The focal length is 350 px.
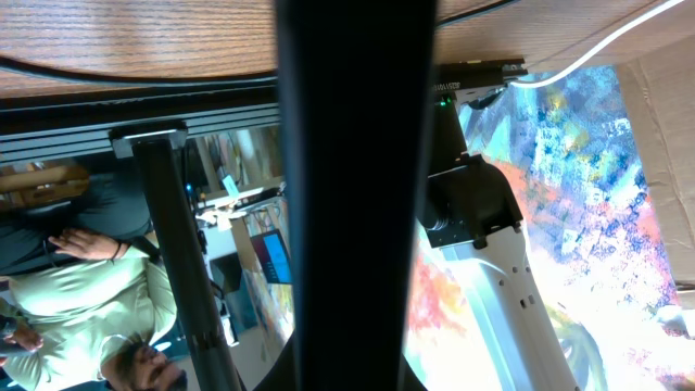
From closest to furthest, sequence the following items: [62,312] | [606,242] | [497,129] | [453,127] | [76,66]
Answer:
[76,66]
[453,127]
[606,242]
[497,129]
[62,312]

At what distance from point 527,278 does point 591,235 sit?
0.644 m

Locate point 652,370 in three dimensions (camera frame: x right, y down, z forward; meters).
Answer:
(0.663, 0.381, 0.763)

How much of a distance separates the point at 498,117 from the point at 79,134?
95.2 cm

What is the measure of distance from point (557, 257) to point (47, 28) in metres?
1.033

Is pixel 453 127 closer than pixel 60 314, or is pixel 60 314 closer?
pixel 453 127

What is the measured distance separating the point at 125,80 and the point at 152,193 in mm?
75

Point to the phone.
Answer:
(354, 163)

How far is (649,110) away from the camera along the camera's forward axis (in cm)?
65.1

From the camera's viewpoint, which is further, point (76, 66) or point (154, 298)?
point (154, 298)

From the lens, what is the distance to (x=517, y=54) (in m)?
0.382

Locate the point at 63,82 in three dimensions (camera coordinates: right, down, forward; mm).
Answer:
(-150, -60, 184)

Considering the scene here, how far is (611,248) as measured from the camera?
0.778 metres

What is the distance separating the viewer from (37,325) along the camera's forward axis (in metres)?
1.203

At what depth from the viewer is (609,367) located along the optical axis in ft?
2.758

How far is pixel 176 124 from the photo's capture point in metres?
0.237

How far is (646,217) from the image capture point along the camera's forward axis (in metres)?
0.703

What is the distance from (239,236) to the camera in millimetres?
3588
